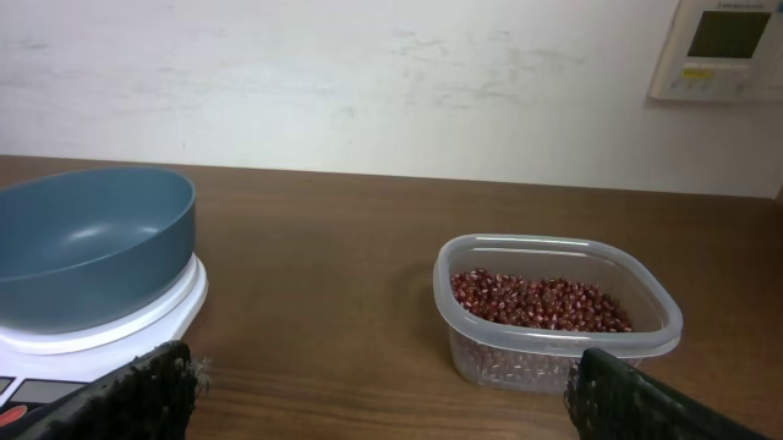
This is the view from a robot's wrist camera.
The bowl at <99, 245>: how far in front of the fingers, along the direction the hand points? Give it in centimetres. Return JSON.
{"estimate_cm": 24.4}
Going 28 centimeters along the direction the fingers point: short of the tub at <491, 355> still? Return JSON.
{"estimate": false}
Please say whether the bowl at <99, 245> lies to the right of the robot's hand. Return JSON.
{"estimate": false}
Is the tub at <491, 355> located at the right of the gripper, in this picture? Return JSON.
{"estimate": true}
